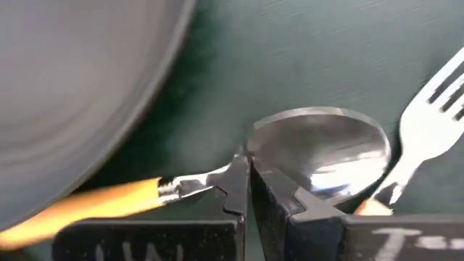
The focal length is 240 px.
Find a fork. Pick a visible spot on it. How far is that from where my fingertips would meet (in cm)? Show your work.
Where the fingertips would meet: at (254, 170), depth: about 10.9 cm
Fork: at (424, 123), depth: about 10.8 cm
Ahead = object depth - fingertip depth = 10.8 - 10.9 = -0.1 cm
Right of the fingertips: about 7.8 cm
Down from the fingertips: about -2.2 cm
Total distance = sqrt(ahead^2 + right^2 + down^2) = sqrt((-0.1)^2 + 7.8^2 + (-2.2)^2) = 8.1 cm
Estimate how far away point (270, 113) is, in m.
0.119
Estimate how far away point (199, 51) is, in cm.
12.7
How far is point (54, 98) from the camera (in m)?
0.136
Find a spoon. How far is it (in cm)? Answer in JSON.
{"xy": [319, 156], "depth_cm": 10.8}
